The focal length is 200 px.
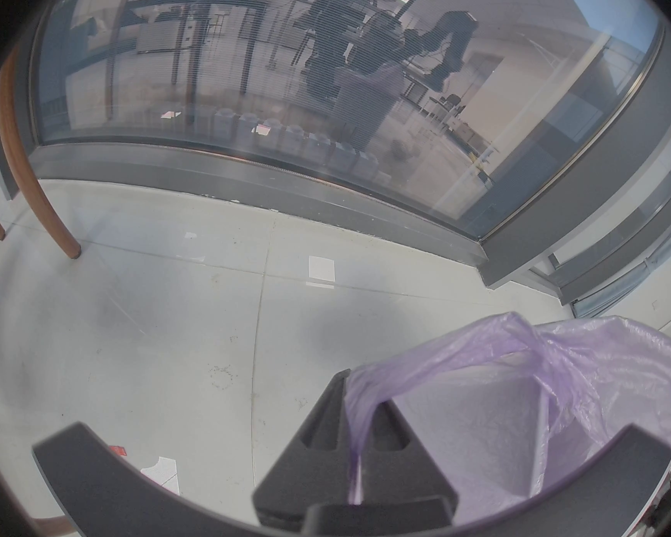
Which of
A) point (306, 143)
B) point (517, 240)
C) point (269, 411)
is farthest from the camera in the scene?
point (517, 240)

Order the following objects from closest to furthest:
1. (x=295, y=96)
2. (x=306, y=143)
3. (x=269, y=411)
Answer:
(x=269, y=411), (x=295, y=96), (x=306, y=143)

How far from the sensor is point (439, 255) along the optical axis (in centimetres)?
53.4

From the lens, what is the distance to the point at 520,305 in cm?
62.4

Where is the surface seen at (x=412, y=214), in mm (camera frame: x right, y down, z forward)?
(200, -140, 488)

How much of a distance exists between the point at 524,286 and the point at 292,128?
1166 millimetres

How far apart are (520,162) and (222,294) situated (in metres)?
0.699

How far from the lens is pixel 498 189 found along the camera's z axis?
16.80 inches

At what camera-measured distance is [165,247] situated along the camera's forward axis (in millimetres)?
259

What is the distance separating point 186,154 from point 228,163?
9.1cm

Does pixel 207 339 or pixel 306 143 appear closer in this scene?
pixel 207 339

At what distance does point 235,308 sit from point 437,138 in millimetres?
482

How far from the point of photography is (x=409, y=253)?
487 mm

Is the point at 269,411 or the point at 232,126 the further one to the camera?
the point at 232,126

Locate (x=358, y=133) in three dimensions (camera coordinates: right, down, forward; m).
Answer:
(0.042, -0.262, 0.344)

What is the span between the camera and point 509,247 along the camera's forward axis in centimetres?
48.5

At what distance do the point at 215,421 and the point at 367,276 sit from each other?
0.334 m

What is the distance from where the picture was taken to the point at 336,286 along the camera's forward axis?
13.65 inches

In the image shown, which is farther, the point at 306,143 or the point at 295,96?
the point at 306,143

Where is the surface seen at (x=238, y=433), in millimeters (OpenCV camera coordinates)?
(-115, 189, 179)

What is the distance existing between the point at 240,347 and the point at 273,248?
169mm

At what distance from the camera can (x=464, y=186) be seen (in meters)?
0.434

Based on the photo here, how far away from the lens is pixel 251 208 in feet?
1.204
